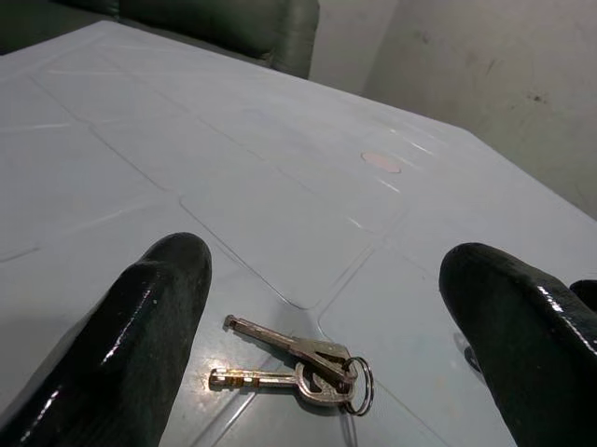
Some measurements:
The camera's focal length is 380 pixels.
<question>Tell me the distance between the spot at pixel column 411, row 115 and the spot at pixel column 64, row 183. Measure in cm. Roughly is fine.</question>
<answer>Best guess: 73 centimeters.</answer>
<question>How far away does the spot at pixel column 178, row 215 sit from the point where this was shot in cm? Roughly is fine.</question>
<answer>Somewhere near 21 centimeters.</answer>
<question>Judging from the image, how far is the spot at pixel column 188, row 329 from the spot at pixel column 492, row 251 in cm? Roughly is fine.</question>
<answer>Best guess: 7 centimeters.</answer>
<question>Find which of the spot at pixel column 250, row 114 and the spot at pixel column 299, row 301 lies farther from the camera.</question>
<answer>The spot at pixel column 250, row 114, it's more distant.</answer>
